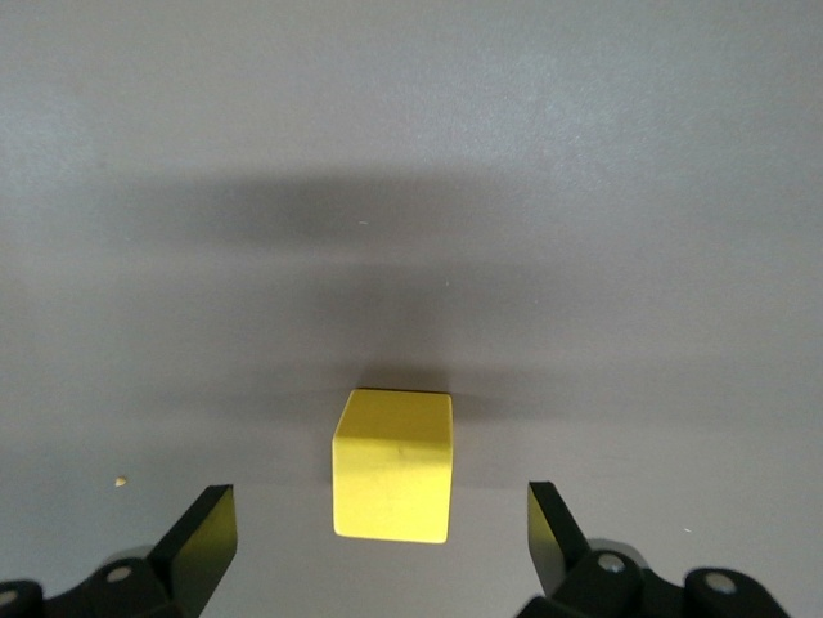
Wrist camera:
Locate the block with one point.
Answer: (392, 466)
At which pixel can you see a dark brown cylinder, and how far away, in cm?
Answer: I can't tell, because I don't see any dark brown cylinder.
